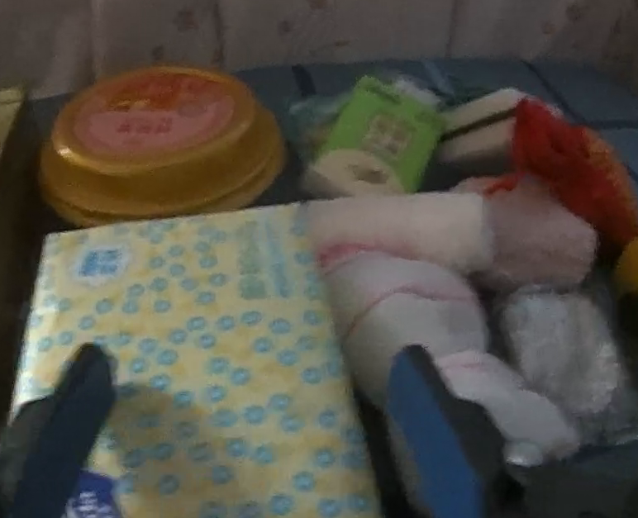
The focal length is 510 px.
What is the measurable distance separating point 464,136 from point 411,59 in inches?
7.00

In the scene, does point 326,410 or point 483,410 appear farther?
point 326,410

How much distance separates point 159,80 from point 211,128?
0.054 metres

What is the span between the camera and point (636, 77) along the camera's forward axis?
41.8cm

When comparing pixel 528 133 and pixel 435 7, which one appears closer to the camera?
pixel 528 133

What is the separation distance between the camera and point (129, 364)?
0.125 metres

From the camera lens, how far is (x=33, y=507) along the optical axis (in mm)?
65

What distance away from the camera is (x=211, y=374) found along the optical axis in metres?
0.125

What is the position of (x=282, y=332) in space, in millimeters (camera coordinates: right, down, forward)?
(-10, 20, 136)

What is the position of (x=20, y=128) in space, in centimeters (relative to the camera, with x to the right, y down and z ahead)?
(-14.4, -6.2, 21.0)

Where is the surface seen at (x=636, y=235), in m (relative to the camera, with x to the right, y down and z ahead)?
(0.143, -0.007, 0.195)

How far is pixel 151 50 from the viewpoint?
327 mm

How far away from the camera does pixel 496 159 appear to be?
22.7 cm

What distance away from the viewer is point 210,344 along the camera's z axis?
0.131m

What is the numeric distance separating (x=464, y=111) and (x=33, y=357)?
8.81 inches

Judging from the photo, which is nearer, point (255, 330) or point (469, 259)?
point (255, 330)

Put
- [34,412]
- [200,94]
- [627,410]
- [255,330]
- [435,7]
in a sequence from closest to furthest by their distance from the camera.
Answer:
[34,412] → [255,330] → [627,410] → [200,94] → [435,7]

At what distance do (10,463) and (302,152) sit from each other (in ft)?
0.774

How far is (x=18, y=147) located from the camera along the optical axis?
8.11 inches

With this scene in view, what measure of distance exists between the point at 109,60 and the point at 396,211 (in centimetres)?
24.9

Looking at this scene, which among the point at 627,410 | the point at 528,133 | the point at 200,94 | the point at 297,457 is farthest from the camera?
the point at 200,94

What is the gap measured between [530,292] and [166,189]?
0.499 ft

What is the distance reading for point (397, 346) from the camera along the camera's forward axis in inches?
6.01
